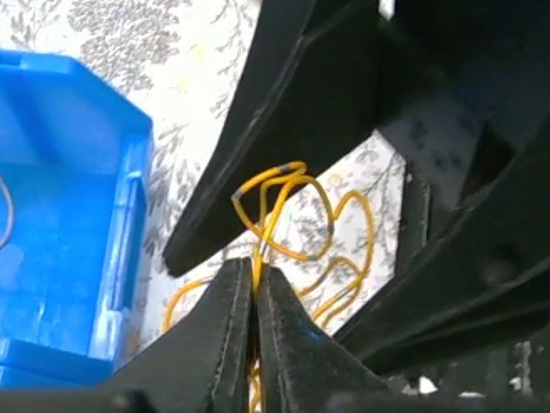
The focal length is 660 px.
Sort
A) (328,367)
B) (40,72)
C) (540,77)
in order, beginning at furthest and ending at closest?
(40,72) > (540,77) > (328,367)

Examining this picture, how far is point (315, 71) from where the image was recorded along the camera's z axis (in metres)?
0.164

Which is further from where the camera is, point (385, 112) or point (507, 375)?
point (507, 375)

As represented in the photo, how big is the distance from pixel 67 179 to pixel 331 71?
28.5 centimetres

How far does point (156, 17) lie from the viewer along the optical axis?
1.542ft

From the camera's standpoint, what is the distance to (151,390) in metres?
0.077

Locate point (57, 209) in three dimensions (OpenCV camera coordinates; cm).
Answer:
(-13.5, 0.2, 40.5)

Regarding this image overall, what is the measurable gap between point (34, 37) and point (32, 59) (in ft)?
0.495

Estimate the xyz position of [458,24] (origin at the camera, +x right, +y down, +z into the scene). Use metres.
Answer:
(0.040, -0.040, 0.144)

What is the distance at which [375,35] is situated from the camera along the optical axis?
0.171 m

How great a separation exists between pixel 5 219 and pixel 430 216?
27.0 cm

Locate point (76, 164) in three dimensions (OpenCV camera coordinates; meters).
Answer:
(-0.126, -0.026, 0.410)

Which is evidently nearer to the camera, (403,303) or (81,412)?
(81,412)

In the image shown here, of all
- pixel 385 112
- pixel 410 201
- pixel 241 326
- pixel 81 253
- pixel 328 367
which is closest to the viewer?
pixel 328 367

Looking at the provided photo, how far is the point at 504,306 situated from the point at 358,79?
7.1 cm

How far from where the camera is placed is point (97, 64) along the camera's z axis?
45.0 centimetres

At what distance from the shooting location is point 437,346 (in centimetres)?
17.4

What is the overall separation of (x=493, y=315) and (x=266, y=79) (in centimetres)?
8.2

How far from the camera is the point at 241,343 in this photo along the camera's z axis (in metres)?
0.103

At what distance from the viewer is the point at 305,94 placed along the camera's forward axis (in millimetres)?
168

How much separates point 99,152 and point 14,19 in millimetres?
143

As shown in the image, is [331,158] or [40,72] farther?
[40,72]

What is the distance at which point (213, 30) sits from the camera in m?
0.470
